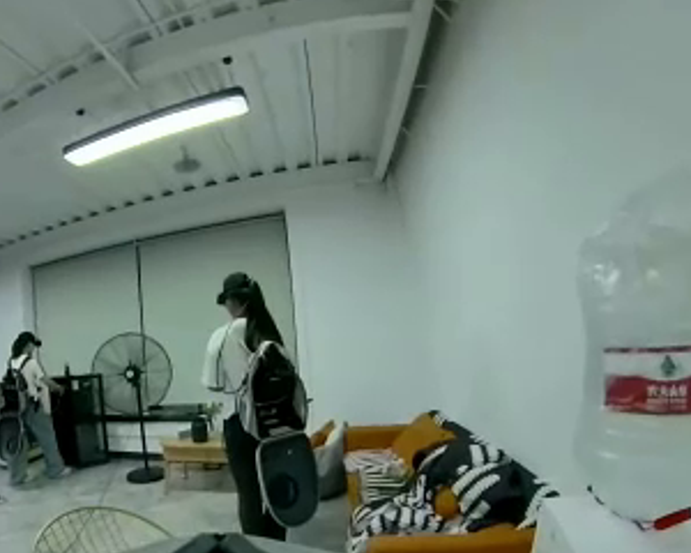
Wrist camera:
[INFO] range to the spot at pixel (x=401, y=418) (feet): 10
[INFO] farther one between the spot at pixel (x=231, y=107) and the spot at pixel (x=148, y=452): spot at pixel (x=148, y=452)
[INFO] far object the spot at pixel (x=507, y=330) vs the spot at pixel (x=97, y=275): spot at pixel (x=97, y=275)
